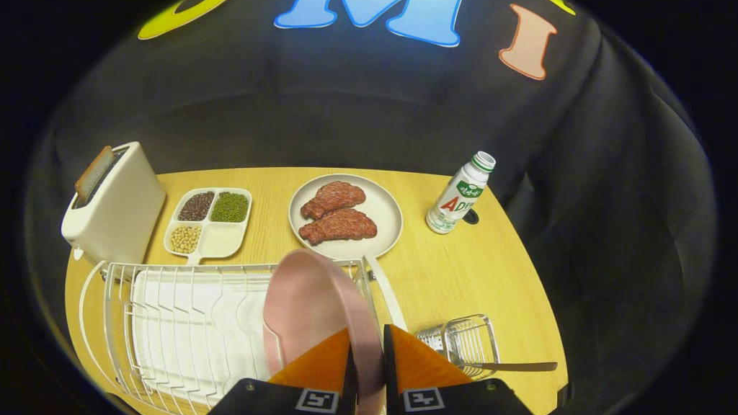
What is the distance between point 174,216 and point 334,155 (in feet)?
1.242

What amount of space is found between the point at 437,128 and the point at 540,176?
18.43 inches

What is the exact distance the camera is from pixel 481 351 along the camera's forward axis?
0.904 ft

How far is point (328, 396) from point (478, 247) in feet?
1.528

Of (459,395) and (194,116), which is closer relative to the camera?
(459,395)

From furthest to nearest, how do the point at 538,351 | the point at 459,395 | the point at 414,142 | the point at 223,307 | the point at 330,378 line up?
the point at 414,142
the point at 538,351
the point at 223,307
the point at 330,378
the point at 459,395

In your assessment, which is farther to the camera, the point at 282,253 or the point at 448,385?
the point at 282,253

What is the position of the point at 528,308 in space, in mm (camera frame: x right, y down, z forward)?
(326, 222, 356)

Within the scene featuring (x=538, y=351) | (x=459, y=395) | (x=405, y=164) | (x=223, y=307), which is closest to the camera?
(x=459, y=395)

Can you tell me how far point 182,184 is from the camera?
40.4 cm

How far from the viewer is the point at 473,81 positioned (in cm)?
42.0

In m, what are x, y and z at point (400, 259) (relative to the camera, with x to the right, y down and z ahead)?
(0.054, 0.101, 0.391)

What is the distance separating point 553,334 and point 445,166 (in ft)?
1.840

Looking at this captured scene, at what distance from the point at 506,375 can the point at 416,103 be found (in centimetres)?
62.3

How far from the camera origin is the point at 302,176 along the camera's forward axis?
492mm

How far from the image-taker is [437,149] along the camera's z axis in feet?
1.867

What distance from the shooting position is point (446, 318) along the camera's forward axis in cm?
31.8

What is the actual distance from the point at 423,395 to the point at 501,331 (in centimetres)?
37.6

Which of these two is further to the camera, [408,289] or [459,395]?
[408,289]

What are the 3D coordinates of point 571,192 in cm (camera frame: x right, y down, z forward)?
(66.6, -8.6, 56.6)

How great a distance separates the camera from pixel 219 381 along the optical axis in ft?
0.549

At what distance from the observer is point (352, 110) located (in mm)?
452

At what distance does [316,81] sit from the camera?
385mm
